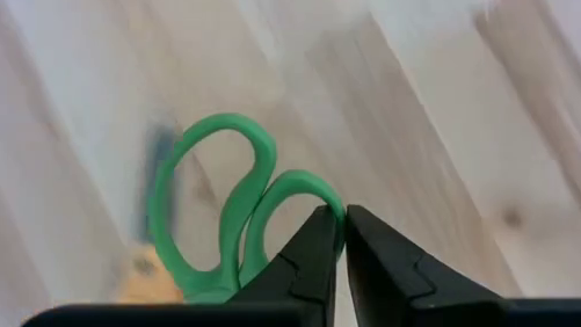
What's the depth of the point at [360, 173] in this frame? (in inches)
5.8 inches
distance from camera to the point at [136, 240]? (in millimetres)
166 millimetres
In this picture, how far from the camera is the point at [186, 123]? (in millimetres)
159 millimetres
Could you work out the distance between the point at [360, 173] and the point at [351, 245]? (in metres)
0.056 metres
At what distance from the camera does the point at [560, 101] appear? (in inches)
5.2 inches
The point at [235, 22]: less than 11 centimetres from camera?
no
